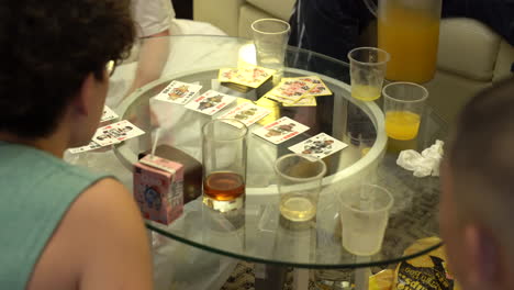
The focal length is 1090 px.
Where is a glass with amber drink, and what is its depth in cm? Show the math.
Pixel: (224, 164)
Endpoints: (224, 119), (224, 211)
Span in the image = 211 - 119 = 92 px
Real span ≈ 13.7 cm
Distance = focal length * real span / span in the image = 1090 * 13.7 / 92 = 162.3 cm
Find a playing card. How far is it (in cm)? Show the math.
Pixel: (319, 146)
Endpoints: (289, 148), (347, 145)
Span in the image = sqrt((347 - 289)^2 + (148 - 145)^2) = 58 px
Real span ≈ 9.4 cm
Distance = focal length * real span / span in the image = 1090 * 9.4 / 58 = 176.7 cm
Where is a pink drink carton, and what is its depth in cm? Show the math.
Pixel: (159, 189)
Endpoints: (151, 155), (166, 223)
Span in the image = sqrt((166 - 151)^2 + (223 - 155)^2) = 70 px
Real span ≈ 9.9 cm
Distance = focal length * real span / span in the image = 1090 * 9.9 / 70 = 154.2 cm
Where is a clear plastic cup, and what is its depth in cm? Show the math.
Pixel: (364, 218)
Endpoints: (359, 255), (369, 185)
Span in the image = sqrt((369 - 359)^2 + (255 - 185)^2) = 71 px
Real span ≈ 9.9 cm
Distance = focal length * real span / span in the image = 1090 * 9.9 / 71 = 152.0 cm
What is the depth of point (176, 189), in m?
1.556
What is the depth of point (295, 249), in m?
1.538
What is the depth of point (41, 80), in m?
1.365
